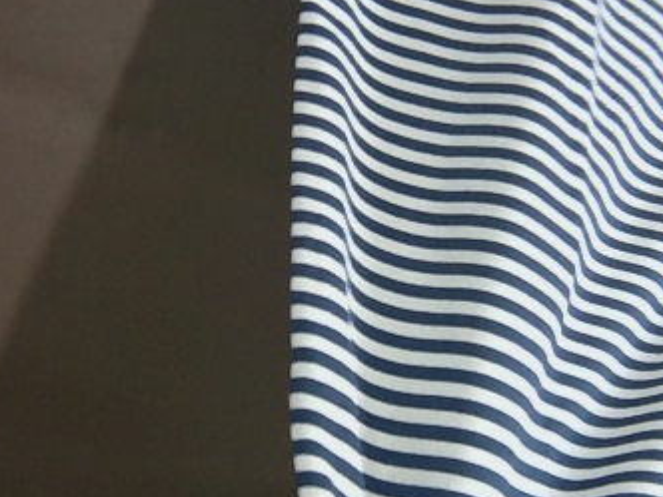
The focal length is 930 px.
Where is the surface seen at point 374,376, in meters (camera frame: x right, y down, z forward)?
(0.010, 0.029, 0.210)

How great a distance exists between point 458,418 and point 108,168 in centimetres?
13.0

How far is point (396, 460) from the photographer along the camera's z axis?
0.20 m

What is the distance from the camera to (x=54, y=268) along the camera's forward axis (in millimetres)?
272

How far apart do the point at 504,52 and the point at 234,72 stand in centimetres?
7.9

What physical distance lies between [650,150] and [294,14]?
0.11 metres

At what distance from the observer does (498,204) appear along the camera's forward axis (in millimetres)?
234

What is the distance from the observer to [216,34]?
276mm

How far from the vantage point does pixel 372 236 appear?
22.9cm

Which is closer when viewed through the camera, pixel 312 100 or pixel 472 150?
pixel 312 100

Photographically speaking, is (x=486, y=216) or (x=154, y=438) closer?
(x=486, y=216)

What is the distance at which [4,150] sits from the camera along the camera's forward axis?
26.7 centimetres

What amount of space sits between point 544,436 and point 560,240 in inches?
1.97

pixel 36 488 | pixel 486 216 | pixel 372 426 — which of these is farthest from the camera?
pixel 36 488

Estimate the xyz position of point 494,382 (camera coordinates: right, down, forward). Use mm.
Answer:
(38, 31, 217)

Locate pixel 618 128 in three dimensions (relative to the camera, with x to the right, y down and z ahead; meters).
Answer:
(0.084, -0.035, 0.276)

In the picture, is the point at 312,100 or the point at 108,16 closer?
the point at 312,100

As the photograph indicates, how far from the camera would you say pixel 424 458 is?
8.00 inches

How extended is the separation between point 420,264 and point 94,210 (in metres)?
0.10

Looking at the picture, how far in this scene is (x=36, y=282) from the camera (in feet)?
0.89

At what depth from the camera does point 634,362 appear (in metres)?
0.26

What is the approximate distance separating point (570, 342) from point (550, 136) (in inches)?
2.15

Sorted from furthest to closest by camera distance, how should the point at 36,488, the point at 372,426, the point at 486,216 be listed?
the point at 36,488, the point at 486,216, the point at 372,426
